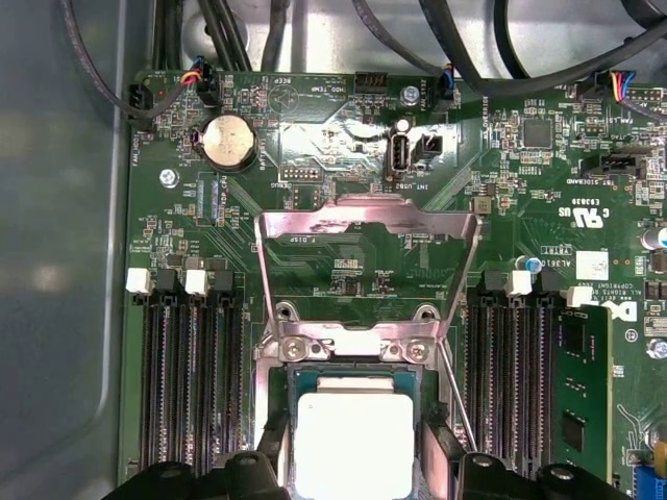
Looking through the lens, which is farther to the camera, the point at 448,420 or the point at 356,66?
the point at 356,66

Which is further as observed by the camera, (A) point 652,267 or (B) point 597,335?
(A) point 652,267

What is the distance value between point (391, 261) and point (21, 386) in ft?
0.41

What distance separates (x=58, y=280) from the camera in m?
0.12

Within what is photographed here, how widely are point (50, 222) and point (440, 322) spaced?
5.35 inches

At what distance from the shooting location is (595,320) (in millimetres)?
136

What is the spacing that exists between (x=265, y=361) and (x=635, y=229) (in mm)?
157

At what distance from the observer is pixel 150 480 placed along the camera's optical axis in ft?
0.30

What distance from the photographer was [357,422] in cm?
14.9

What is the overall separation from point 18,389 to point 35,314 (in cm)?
2.0

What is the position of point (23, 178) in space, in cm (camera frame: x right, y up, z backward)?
(-8.3, 2.1, -10.9)

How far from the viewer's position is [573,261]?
16.5 centimetres

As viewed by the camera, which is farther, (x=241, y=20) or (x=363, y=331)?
(x=241, y=20)

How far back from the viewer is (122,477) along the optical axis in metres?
0.16

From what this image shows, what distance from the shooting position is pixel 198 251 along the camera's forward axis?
0.534 feet

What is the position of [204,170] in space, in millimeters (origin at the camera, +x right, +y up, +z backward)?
(-51, 34, -164)

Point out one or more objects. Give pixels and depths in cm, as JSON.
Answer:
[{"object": "raised load plate", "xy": [365, 224], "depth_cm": 16.5}, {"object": "motherboard", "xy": [313, 105], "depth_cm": 16.6}]

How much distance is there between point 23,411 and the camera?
0.11m
